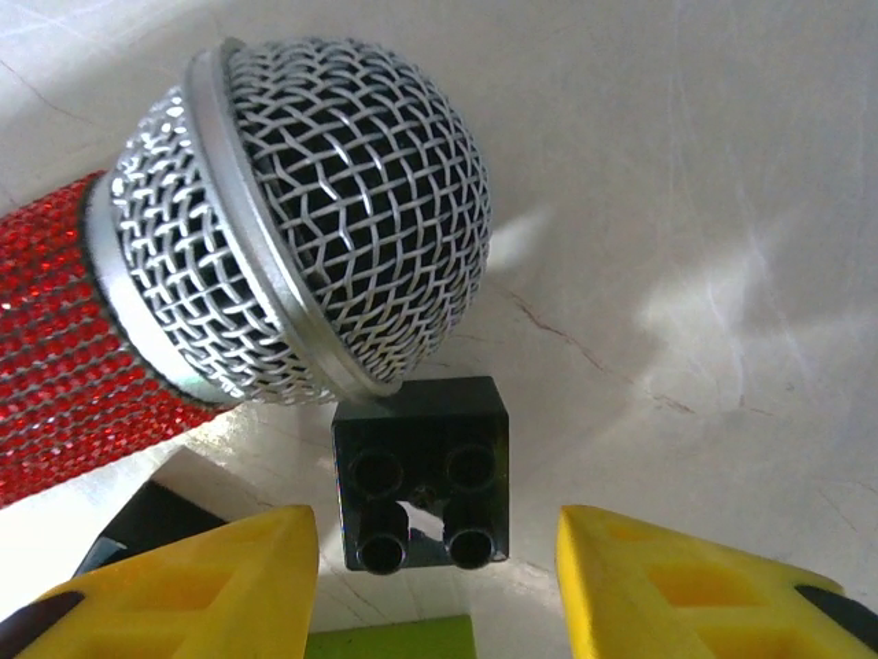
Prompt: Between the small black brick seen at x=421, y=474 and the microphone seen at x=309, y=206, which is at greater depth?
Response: My answer is the small black brick.

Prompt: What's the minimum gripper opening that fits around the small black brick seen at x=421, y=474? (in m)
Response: Probably around 0.029 meters.

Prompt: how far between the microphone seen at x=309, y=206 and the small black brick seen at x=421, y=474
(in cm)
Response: Around 5.2 centimeters.

